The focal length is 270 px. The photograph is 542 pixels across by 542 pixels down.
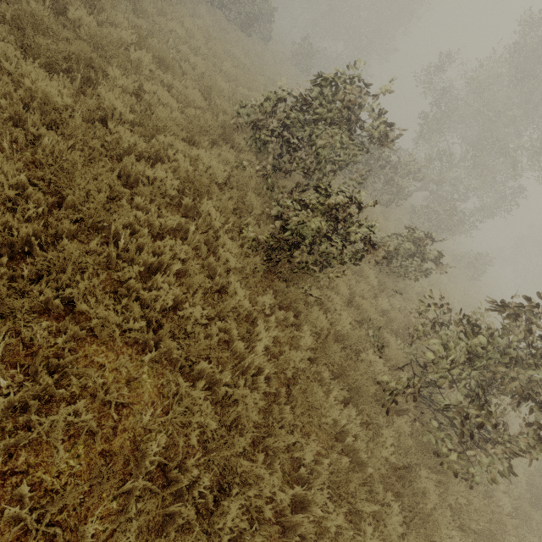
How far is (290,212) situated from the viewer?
5.91 meters

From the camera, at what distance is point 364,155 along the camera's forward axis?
12.4m

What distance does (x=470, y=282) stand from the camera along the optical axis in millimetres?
19781

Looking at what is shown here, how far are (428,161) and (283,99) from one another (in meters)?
14.7

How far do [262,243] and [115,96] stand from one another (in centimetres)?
371

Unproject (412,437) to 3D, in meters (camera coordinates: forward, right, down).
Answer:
(5.48, 2.87, 3.37)

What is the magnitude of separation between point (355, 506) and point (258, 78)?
50.8 ft

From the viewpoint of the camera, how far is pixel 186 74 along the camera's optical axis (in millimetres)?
8477

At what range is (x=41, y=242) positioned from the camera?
10.5 feet

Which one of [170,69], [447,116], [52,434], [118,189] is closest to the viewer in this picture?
[52,434]

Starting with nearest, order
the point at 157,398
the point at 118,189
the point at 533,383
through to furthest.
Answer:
the point at 157,398 < the point at 118,189 < the point at 533,383

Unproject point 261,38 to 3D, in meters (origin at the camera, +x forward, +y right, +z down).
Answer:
(20.56, -0.74, -17.64)

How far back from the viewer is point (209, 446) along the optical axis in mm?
3064

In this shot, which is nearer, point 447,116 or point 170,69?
point 170,69

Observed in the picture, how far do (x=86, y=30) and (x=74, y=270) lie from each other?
5723mm

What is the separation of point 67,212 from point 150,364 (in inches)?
87.2

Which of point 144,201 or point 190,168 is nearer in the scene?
point 144,201

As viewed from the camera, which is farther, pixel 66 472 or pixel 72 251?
pixel 72 251

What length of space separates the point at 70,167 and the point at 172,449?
3.68 metres

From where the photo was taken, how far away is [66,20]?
18.8 feet

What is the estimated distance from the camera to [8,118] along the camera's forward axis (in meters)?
3.83

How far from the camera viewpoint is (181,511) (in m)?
2.40

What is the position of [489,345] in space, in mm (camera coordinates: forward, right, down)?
(4262, 3443, 1179)
